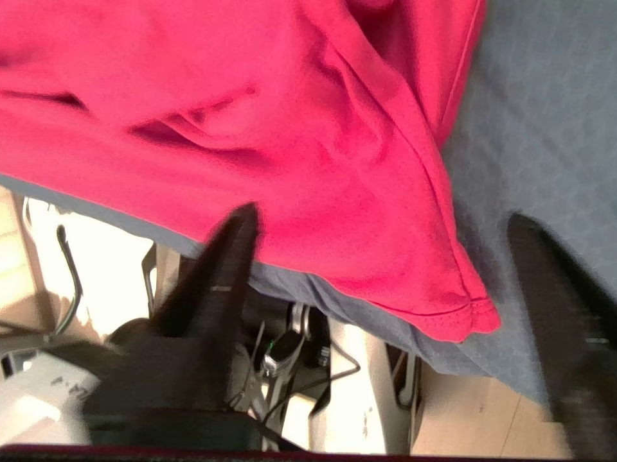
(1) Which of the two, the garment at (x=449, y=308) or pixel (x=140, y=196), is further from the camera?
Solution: My answer is pixel (x=140, y=196).
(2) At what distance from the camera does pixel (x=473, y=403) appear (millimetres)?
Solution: Pixel (x=473, y=403) sits about 890 mm away.
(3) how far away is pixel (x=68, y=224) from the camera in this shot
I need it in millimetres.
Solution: Pixel (x=68, y=224) sits about 1413 mm away.
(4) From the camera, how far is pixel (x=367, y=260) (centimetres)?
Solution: Maybe 16 cm.
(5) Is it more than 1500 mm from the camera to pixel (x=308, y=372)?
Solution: No.
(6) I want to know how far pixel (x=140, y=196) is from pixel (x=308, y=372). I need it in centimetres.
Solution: I'd say 62 cm.
